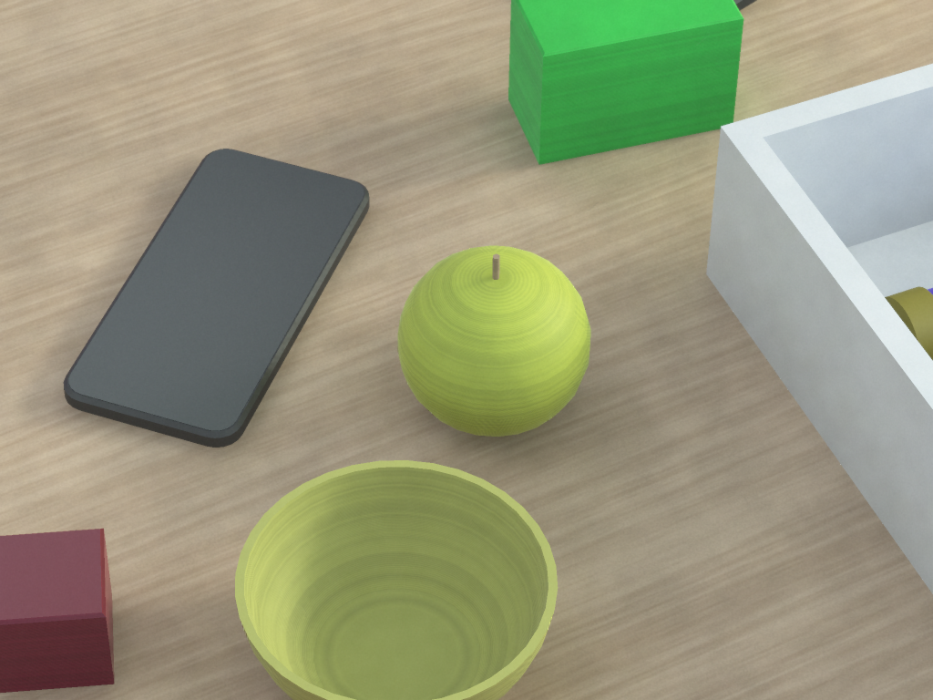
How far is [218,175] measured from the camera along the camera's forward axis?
3.698 ft

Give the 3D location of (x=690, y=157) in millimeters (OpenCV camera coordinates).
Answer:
(89, -76, 1149)

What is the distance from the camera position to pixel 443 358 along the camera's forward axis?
100.6 centimetres

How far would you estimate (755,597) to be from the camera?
3.264 feet

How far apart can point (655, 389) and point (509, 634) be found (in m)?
0.137

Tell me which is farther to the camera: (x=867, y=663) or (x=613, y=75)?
(x=613, y=75)

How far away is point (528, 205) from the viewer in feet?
3.704

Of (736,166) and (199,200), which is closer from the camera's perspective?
(736,166)

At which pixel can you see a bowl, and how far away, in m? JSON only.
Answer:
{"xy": [396, 586], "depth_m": 0.990}

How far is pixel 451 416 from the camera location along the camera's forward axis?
1019 millimetres

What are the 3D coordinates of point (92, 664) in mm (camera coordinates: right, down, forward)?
(-123, 104, 956)

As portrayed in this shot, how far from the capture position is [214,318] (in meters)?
1.073

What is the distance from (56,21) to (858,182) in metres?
0.345

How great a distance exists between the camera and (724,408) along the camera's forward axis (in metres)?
1.056

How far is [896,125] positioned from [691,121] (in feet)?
0.347

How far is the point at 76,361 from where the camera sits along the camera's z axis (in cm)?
105.9

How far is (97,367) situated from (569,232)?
192mm

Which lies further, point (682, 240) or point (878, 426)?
point (682, 240)
